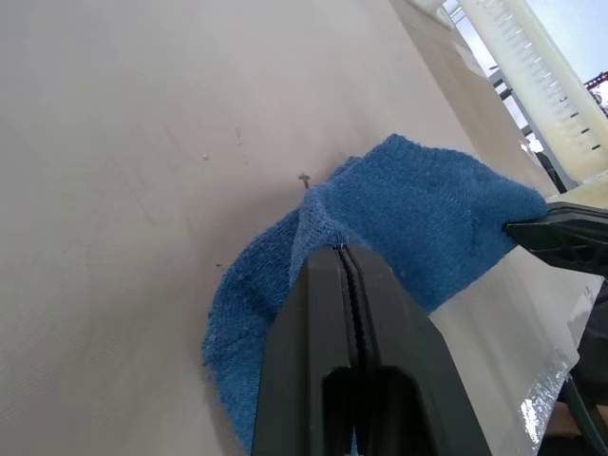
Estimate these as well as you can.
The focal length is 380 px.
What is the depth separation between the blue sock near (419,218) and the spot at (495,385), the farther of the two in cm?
3.6
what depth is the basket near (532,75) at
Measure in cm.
36.8
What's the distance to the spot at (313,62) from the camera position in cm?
24.2
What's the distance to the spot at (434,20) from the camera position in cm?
56.6
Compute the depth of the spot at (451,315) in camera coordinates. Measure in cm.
20.8
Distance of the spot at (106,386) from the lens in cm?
9.2
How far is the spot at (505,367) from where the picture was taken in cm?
22.1
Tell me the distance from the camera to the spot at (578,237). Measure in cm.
17.9
